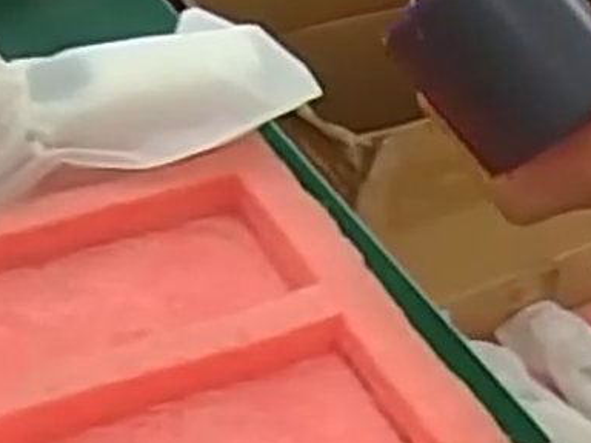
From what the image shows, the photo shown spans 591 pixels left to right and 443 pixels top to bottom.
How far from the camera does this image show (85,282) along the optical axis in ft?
1.28

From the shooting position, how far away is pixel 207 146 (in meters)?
0.40

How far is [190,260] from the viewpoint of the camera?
0.40 metres

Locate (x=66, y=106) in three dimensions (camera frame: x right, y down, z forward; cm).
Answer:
(-8.5, -4.3, 40.4)

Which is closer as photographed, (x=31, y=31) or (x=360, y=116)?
(x=31, y=31)

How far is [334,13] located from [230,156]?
1079mm

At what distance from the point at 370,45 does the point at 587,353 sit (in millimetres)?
579

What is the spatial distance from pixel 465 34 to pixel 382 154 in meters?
0.61

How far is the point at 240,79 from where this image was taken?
413 mm

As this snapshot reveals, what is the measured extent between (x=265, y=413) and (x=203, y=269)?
74 mm

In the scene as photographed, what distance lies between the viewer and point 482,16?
1.039 feet

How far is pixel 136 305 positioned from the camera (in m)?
0.38

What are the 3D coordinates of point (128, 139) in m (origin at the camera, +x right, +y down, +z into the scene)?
(-0.062, -0.030, 0.403)

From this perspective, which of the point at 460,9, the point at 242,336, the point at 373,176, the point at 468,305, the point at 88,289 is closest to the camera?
the point at 460,9

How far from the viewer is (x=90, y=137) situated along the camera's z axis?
1.323 ft

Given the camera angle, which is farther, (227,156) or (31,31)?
(31,31)

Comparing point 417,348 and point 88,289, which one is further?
point 88,289

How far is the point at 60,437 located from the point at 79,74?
14.6 cm

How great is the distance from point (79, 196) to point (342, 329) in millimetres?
110

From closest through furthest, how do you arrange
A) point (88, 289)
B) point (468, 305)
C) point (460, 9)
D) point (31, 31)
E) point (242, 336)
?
point (460, 9)
point (242, 336)
point (88, 289)
point (31, 31)
point (468, 305)

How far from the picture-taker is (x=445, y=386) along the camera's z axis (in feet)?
1.09

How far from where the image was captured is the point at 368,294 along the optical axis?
0.36 m

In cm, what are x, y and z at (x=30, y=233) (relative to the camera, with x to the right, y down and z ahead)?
(-9.5, 0.4, 38.9)
